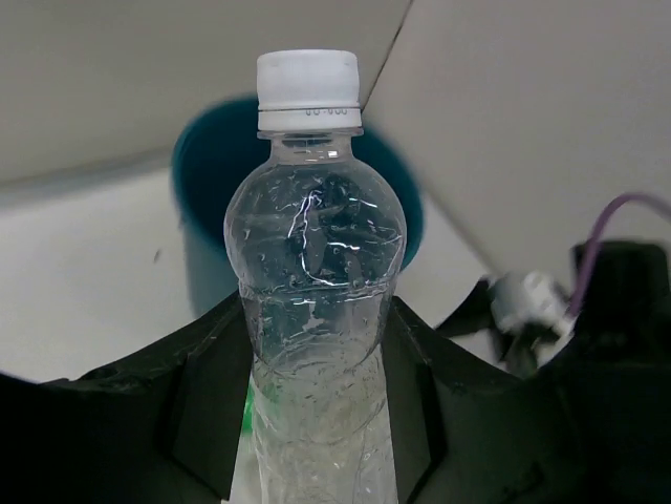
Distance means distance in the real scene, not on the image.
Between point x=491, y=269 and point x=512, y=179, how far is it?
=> 186 millimeters
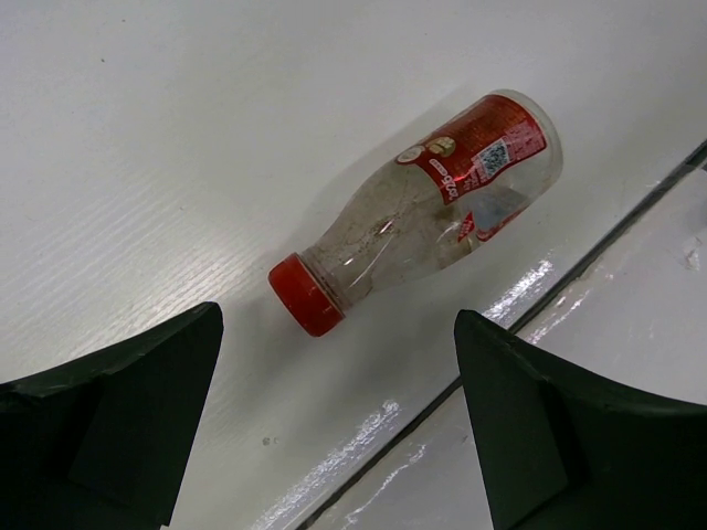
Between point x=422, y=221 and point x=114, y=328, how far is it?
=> 158 millimeters
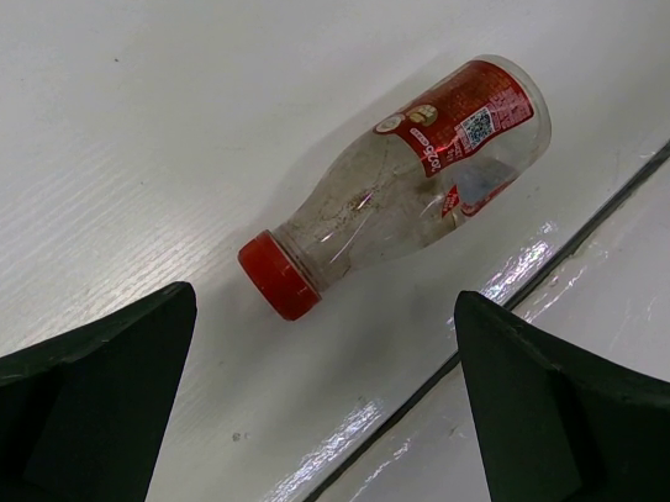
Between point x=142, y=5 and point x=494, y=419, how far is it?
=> 235 millimeters
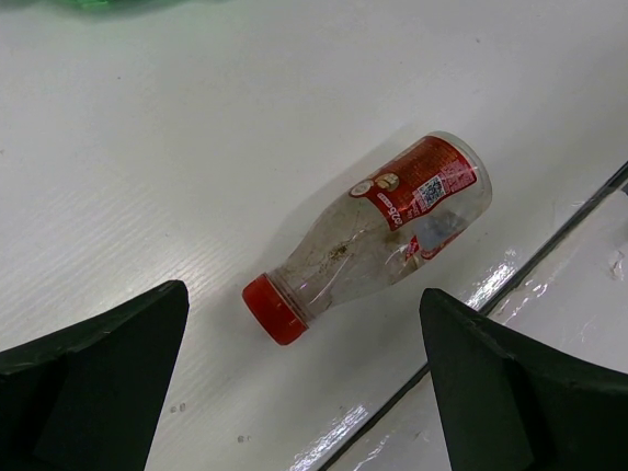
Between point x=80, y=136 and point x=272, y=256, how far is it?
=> 133 millimeters
